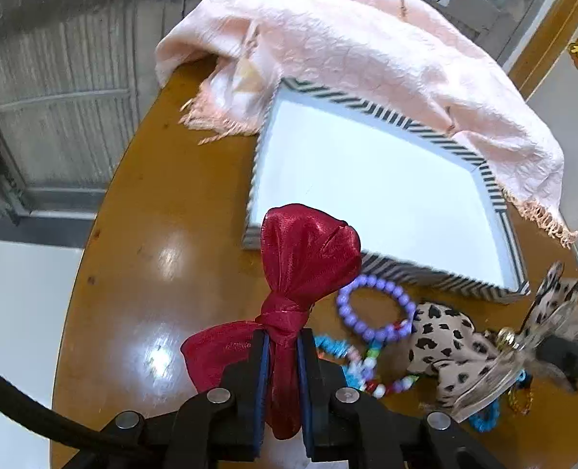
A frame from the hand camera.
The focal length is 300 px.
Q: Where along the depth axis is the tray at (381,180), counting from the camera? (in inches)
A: 12.8
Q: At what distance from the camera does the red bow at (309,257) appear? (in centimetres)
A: 12.6
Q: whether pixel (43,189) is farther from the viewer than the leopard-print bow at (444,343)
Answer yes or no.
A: Yes.
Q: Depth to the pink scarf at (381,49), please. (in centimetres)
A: 32.7
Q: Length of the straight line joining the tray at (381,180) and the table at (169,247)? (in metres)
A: 0.236
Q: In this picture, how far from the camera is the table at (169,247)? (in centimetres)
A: 22.3
